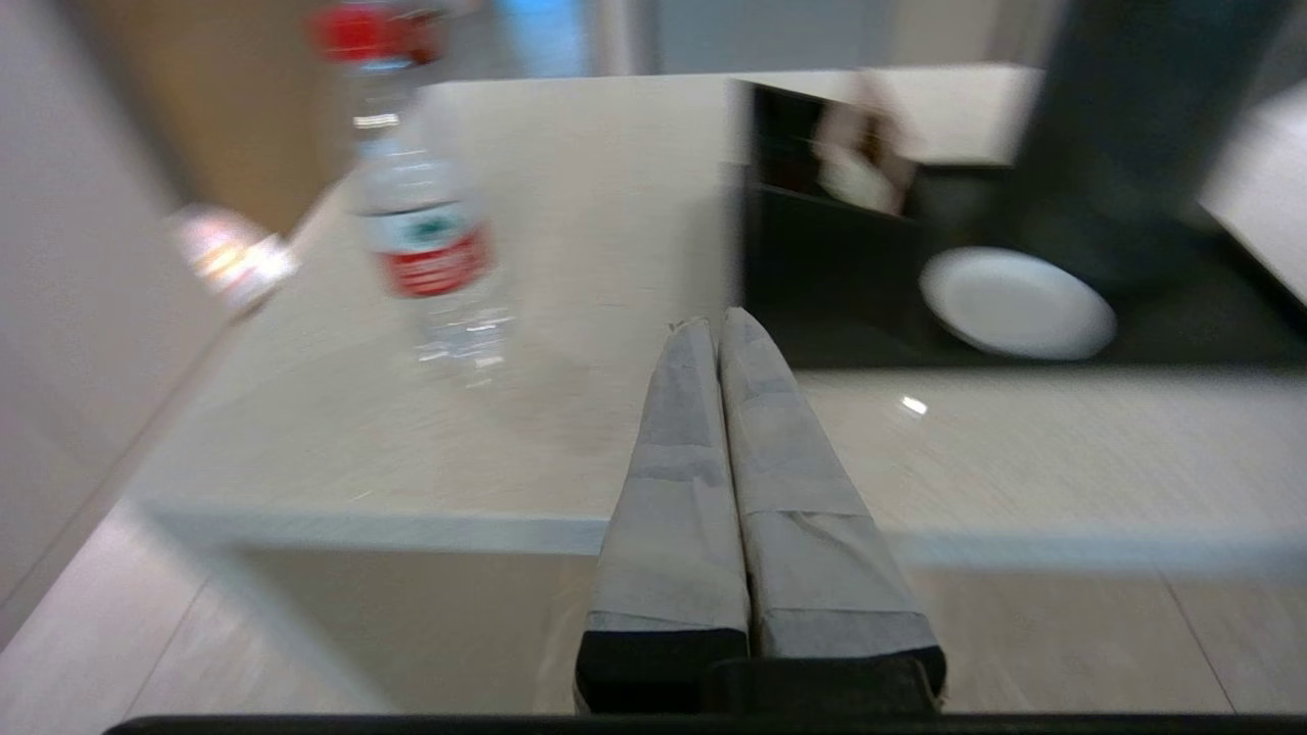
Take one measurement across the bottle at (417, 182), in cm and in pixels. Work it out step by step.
Physical span ≈ 5.6 cm
Edges: (355, 209), (456, 167)
Span in the image = √((456 − 355)² + (209 − 167)²) = 109 px
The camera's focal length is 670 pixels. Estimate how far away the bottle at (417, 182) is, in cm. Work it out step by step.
Distance from the camera = focal length × physical span / span in the image = 670 × 5.6 / 109 = 34.4 cm
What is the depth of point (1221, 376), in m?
0.387
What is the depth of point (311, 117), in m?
2.239
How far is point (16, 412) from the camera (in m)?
1.243
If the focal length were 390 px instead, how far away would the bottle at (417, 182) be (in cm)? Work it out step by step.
Distance from the camera = focal length × physical span / span in the image = 390 × 5.6 / 109 = 20.0 cm
